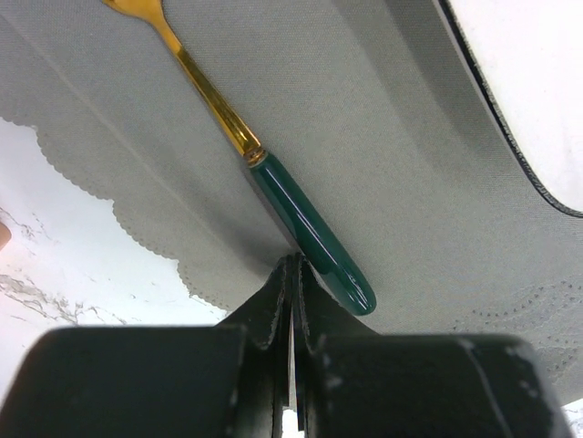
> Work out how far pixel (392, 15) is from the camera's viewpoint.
10.0 cm.
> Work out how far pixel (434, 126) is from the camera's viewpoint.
11.6 cm.
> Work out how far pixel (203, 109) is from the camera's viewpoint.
11.8 cm.
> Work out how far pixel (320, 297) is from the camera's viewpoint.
9.7 cm.
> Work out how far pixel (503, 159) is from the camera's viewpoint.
12.0 cm.
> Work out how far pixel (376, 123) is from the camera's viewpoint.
11.7 cm.
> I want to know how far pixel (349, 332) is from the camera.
7.7 cm.
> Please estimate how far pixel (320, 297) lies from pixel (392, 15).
8.2 cm.
